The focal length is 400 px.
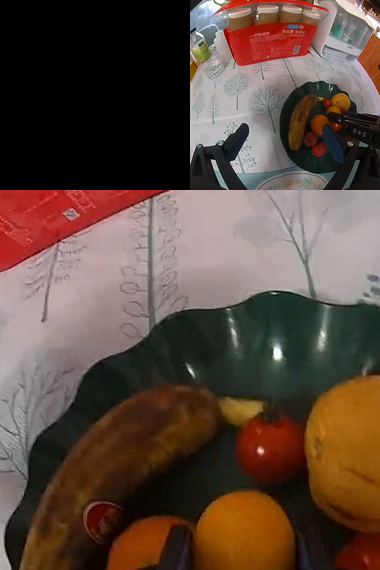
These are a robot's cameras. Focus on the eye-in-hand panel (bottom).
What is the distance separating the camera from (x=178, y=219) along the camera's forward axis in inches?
10.09

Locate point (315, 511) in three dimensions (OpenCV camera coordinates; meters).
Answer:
(0.049, 0.051, 0.145)

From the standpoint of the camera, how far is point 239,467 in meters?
0.165

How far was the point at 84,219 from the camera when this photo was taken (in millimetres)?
284

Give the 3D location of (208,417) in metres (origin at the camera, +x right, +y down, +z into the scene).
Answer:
(0.007, 0.015, 0.164)

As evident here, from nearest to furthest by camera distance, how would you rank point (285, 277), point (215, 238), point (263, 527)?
point (263, 527) → point (285, 277) → point (215, 238)

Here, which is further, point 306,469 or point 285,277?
point 285,277

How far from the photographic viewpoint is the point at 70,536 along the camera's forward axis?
148 millimetres

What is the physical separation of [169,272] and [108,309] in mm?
44

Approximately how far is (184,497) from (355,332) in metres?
0.101

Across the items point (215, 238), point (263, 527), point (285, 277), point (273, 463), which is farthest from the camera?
point (215, 238)

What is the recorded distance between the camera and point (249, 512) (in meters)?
0.106

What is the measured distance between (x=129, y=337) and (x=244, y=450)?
0.110m

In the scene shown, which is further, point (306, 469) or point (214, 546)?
point (306, 469)

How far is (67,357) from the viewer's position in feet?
0.791

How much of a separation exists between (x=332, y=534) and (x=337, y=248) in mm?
149

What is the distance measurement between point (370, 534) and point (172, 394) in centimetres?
9.5

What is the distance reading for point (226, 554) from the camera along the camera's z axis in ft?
0.327

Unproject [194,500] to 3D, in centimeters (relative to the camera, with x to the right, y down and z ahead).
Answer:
(0.1, 5.2, 16.6)

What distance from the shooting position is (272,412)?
0.484 ft

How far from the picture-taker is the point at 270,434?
5.62 inches

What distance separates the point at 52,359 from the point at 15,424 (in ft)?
0.156

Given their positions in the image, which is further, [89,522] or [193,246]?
[193,246]
